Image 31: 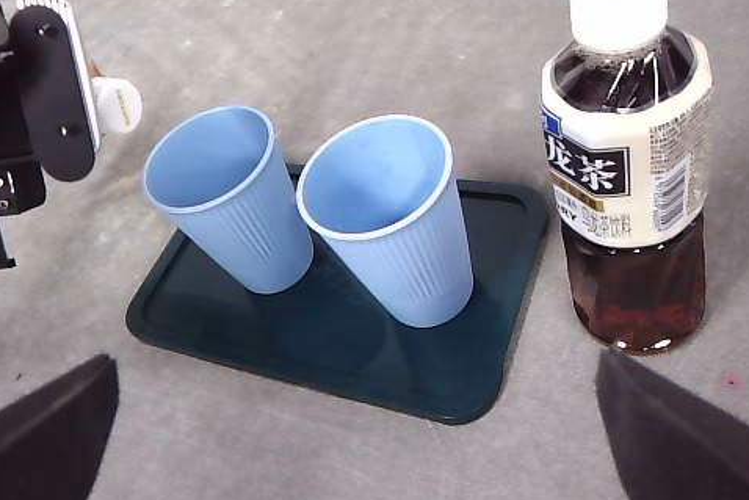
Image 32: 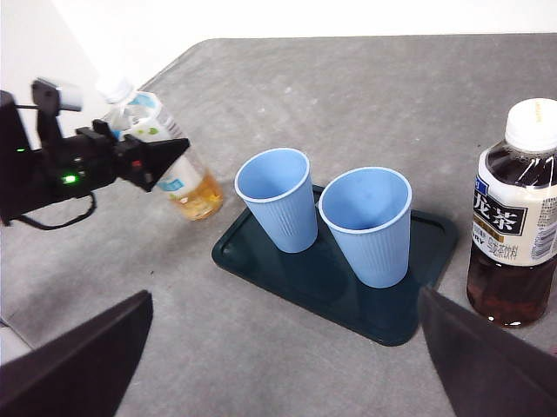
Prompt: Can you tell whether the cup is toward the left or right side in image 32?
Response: right

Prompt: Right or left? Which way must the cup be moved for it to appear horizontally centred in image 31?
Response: right

